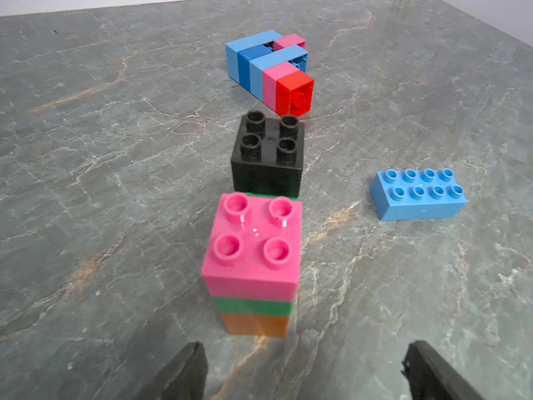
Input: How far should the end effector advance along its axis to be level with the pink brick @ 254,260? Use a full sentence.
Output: The remaining forward travel before the fingers are even with the pink brick @ 254,260 is 0.9 cm.
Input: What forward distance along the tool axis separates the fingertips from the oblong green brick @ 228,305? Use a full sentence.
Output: In the gripper's forward direction, the gap from the tips to the oblong green brick @ 228,305 measures 1.5 cm.
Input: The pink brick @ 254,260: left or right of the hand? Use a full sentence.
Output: Relative to my fingers, the pink brick @ 254,260 is on my left.
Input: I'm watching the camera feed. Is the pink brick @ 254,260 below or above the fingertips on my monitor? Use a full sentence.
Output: In the photo, the pink brick @ 254,260 is above the fingertips.
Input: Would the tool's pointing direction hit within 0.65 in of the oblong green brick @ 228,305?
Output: No
